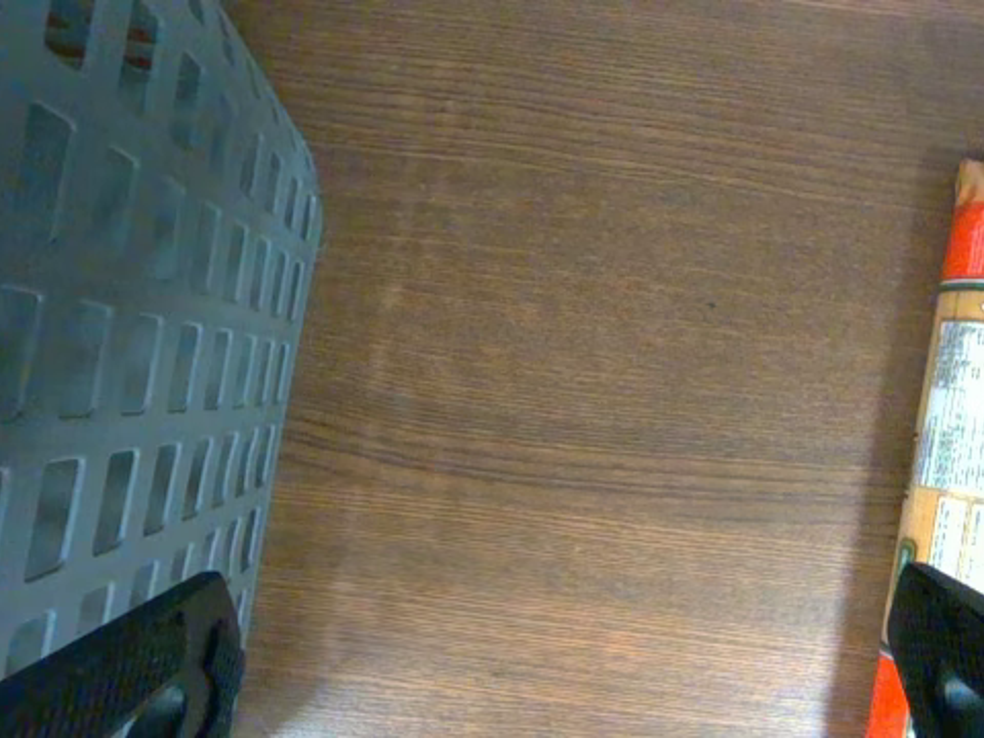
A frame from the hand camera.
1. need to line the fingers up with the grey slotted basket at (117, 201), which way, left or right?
left
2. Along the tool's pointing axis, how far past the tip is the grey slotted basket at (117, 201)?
approx. 108 mm
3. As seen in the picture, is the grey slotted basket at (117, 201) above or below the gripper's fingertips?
above
